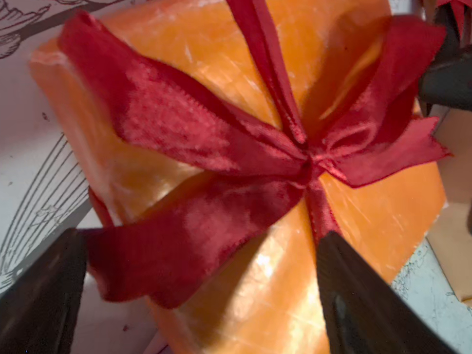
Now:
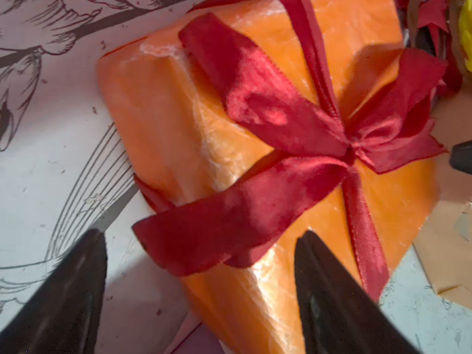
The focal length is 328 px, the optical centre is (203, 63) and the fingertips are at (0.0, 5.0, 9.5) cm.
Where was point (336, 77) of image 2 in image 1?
[301, 75]
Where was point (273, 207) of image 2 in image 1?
[204, 237]
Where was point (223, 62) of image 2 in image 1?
[108, 76]
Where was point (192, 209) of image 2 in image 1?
[117, 235]
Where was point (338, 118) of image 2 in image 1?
[297, 125]
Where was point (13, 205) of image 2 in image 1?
out of view
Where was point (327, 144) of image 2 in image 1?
[270, 162]
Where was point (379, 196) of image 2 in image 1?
[360, 212]
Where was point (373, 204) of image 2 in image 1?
[352, 222]
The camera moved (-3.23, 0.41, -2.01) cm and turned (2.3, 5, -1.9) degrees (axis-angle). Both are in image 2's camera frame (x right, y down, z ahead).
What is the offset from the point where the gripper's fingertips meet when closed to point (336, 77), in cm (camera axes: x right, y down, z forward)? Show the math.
Same point in image 1: (301, 75)
Lens distortion: small
With the camera's turn undone = (301, 75) rotated by (-2.3, -5, 1.9) degrees = (270, 91)
Disparity in x = 270 - 336 = -66 px
Pixels from centre = 270 - 203 = 67 px
Depth = (focal length * move right - pixels from centre * move ahead) / disparity = (328 * (-3.23) - 67 * (-2.01)) / (-66) = (-1059.44 - (-134.67)) / (-66) = -924.77 / (-66) = 14.0 cm
Right of the camera = (x - centre x) * depth / focal length = (336 - 203) * 14.0 / 328 = 5.7 cm
Down from the camera = (y - centre y) * depth / focal length = (77 - 63) * 14.0 / 328 = 0.6 cm
From the fingertips = (right, down, depth) - fingertips = (5.7, 0.6, 14.0) - (0.0, 5.0, 9.5) = (5.7, -4.4, 4.5) cm
Would the fingertips close on that exact spot? no
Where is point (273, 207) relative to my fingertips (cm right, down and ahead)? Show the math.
Same point in image 1: (204, 237)
Lens distortion: small
With the camera's turn undone = (204, 237) rotated by (-2.3, -5, 1.9) degrees = (169, 255)
Disparity in x = 169 - 273 = -104 px
Pixels from centre = 169 - 203 = -34 px
Depth = (focal length * move right - pixels from centre * move ahead) / disparity = (328 * (-3.23) - (-34) * (-2.01)) / (-104) = (-1059.44 - 68.34) / (-104) = -1127.78 / (-104) = 10.8 cm
Right of the camera: about 2.3 cm
Down from the camera: about 4.5 cm
From the fingertips = (right, down, depth) - fingertips = (2.3, 4.5, 10.8) - (0.0, 5.0, 9.5) = (2.3, -0.5, 1.3) cm
Would the fingertips close on that exact spot? maybe
